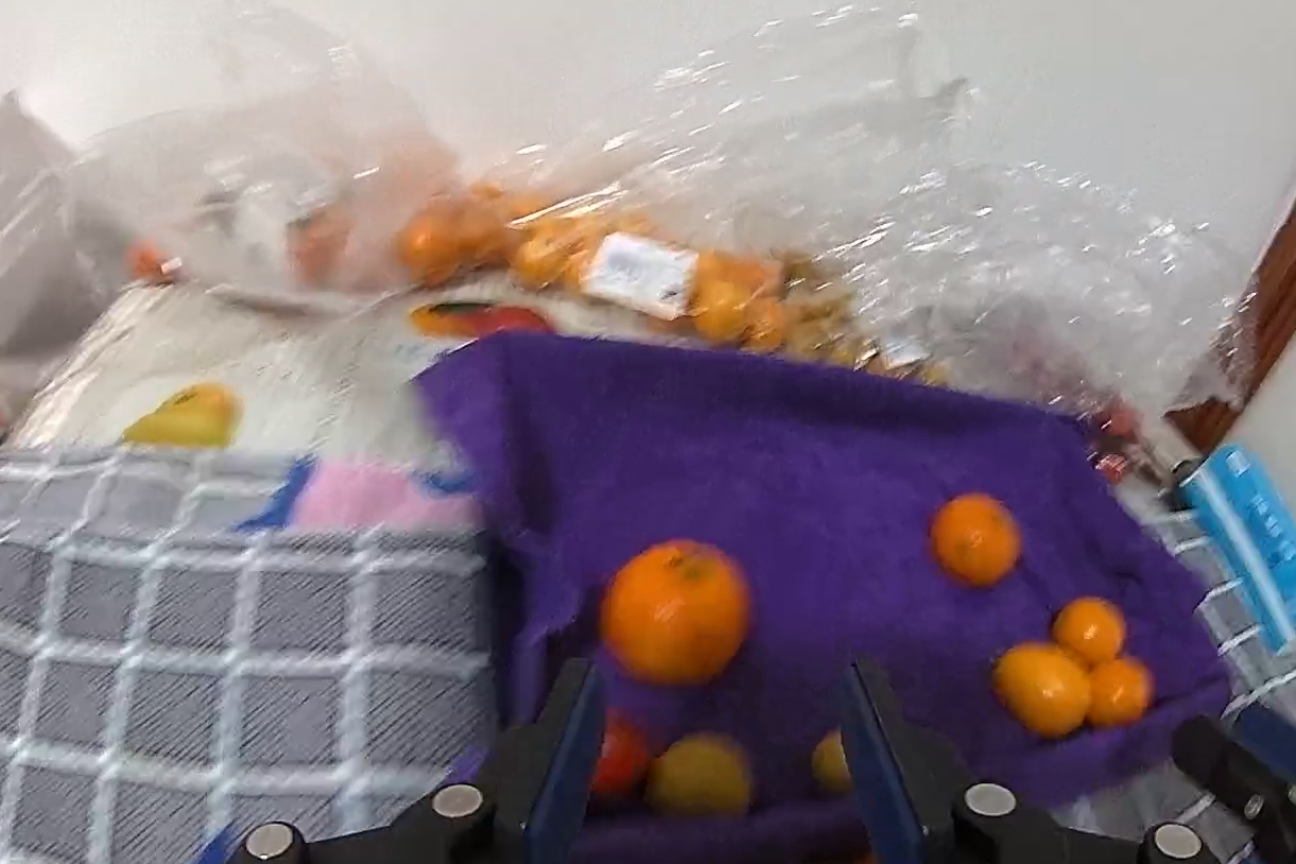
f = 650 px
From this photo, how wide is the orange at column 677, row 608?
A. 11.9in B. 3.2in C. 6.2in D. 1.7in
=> D.
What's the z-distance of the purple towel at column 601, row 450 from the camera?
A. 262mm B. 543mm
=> A.
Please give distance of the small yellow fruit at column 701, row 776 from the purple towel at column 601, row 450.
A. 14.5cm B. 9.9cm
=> A.
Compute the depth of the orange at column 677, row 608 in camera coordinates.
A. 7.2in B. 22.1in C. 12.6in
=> A.
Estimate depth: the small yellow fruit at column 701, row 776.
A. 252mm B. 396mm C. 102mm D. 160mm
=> D.
